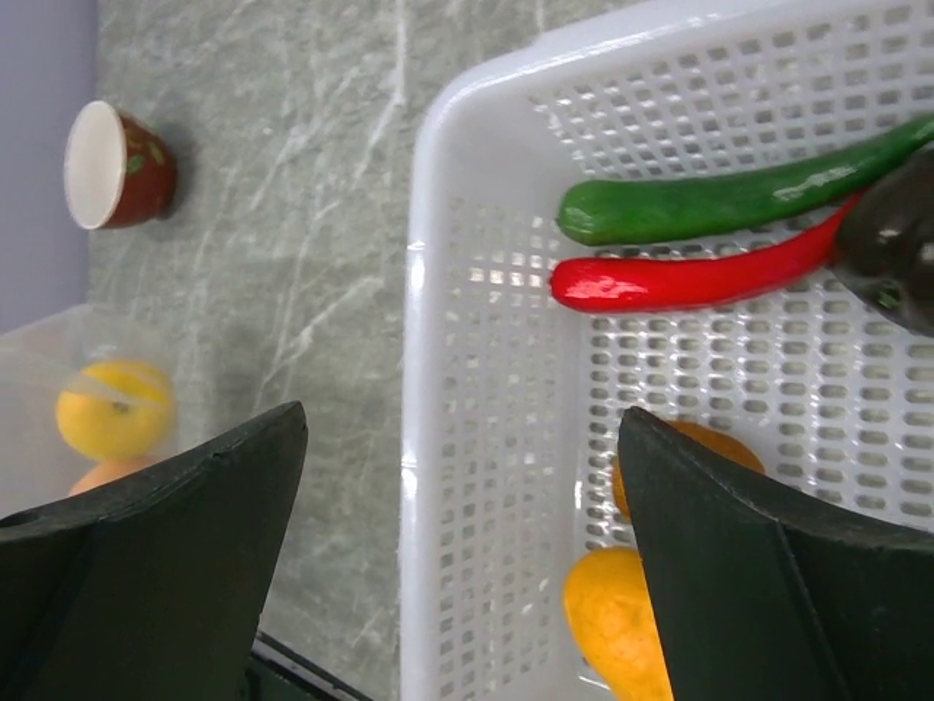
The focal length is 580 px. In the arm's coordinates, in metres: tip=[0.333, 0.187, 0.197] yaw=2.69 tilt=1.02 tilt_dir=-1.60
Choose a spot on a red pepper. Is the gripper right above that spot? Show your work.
Red pepper: pixel (594, 285)
Where the gripper would land: (668, 387)
Gap right in the picture ≈ -0.024 m
Gap up in the picture ≈ 0.050 m
Picture right, in the arm's axes = (cos(yaw), sin(yaw)) = (cos(2.69), sin(2.69)) = (-0.900, 0.436)
Picture up, in the arm's axes = (-sin(yaw), cos(yaw)) = (-0.436, -0.900)
Move = gap right × picture right + gap up × picture up = -0.024 × (-0.900, 0.436) + 0.050 × (-0.436, -0.900) = (0.000, -0.055) m
New position = tip + move = (0.333, 0.187) + (0.000, -0.055) = (0.333, 0.132) m
Distance to move = √(0.000² + (-0.055)²) = 0.055 m
Lined up (within 0.02 m)? 0.055 ≥ 0.02, so no
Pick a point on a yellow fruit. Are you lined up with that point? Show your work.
Yellow fruit: pixel (105, 427)
Where the gripper would land: (668, 387)
Gap right in the picture ≈ -0.355 m
Gap up in the picture ≈ -0.033 m
Picture right, in the arm's axes = (cos(yaw), sin(yaw)) = (cos(2.69), sin(2.69)) = (-0.900, 0.436)
Picture up, in the arm's axes = (-sin(yaw), cos(yaw)) = (-0.436, -0.900)
Move = gap right × picture right + gap up × picture up = -0.355 × (-0.900, 0.436) + (-0.033) × (-0.436, -0.900) = (0.334, -0.125) m
New position = tip + move = (0.333, 0.187) + (0.334, -0.125) = (0.667, 0.062) m
Distance to move = √(0.334² + (-0.125)²) = 0.357 m
Lined up (within 0.02 m)? 0.357 ≥ 0.02, so no
